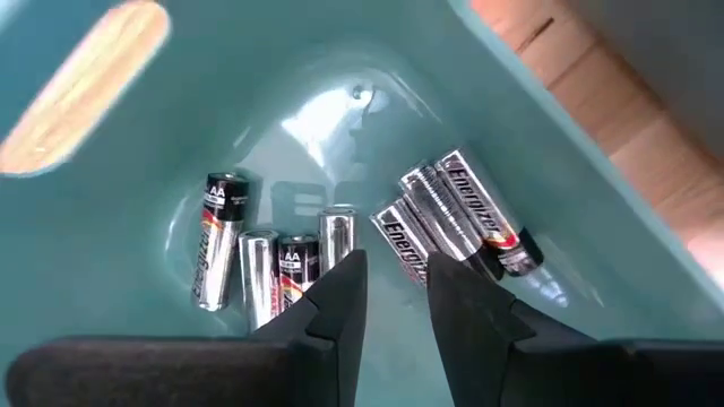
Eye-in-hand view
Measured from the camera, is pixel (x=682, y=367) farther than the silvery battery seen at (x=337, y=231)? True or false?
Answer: false
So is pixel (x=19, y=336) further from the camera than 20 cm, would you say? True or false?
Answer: false
